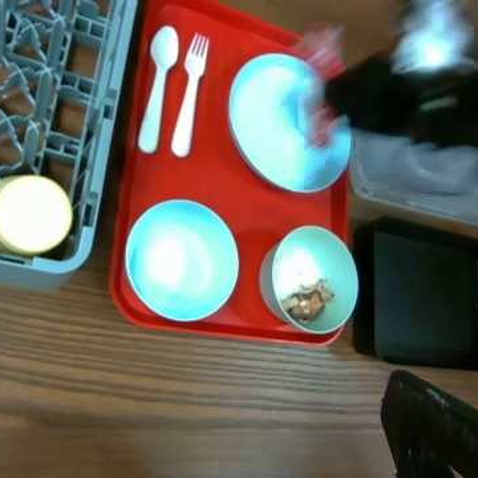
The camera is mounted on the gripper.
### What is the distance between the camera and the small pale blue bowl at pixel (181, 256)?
46.7 cm

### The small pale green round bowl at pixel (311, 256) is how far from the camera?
52.2 cm

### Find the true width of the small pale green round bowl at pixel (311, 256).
11.5 cm

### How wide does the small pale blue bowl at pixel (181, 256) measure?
11.4 cm

